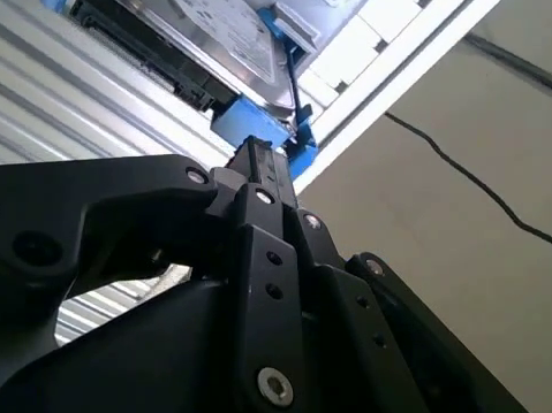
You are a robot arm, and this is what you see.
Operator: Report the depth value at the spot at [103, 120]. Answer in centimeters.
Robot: Approximately 33.6 cm.
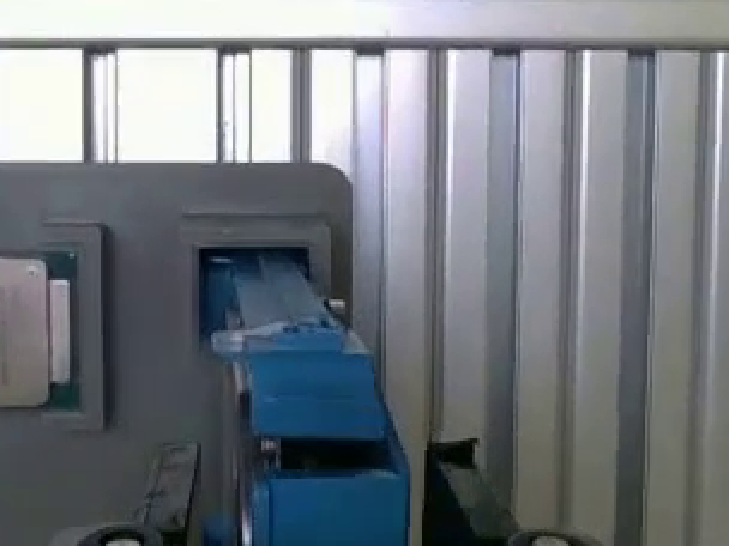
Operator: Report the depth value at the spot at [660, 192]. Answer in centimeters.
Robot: Approximately 29.3 cm.
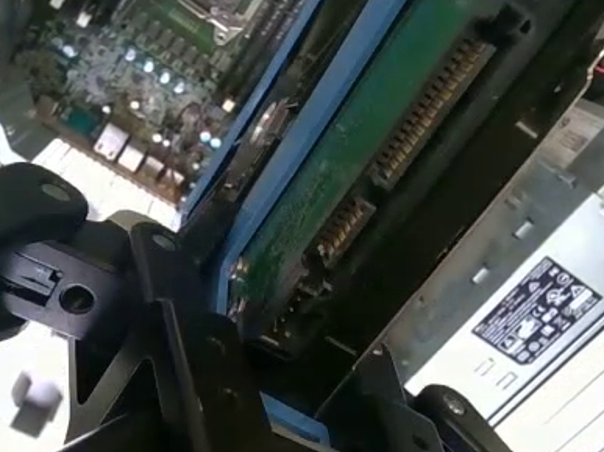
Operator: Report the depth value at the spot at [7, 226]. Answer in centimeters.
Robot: Approximately 9.3 cm.
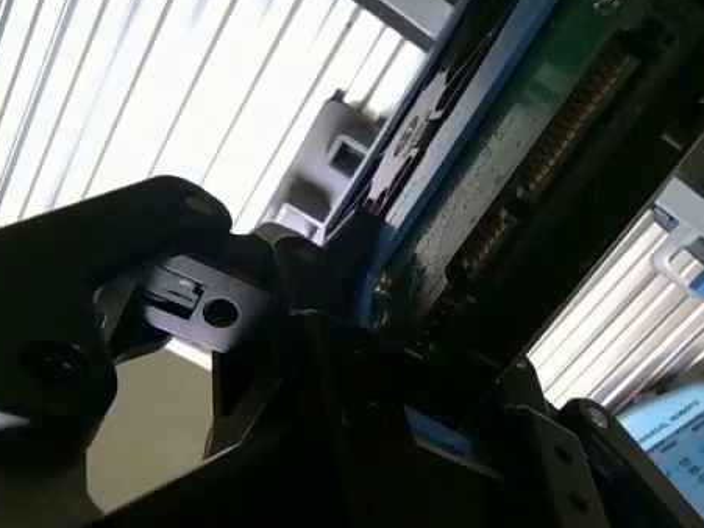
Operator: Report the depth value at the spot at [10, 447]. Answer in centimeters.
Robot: Approximately 6.8 cm.
